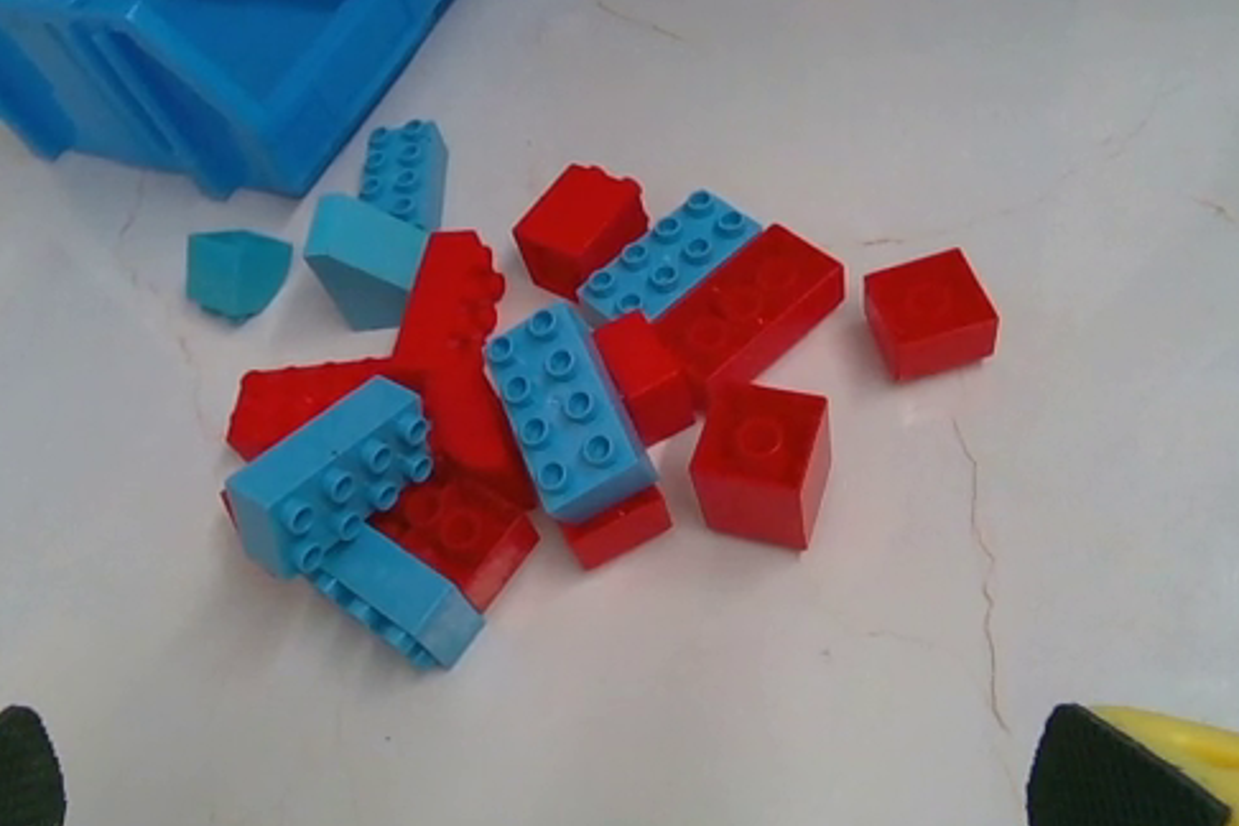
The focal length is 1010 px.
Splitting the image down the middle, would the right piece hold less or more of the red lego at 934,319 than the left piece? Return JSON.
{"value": "more"}
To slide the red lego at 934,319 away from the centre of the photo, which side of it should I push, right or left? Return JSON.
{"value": "left"}
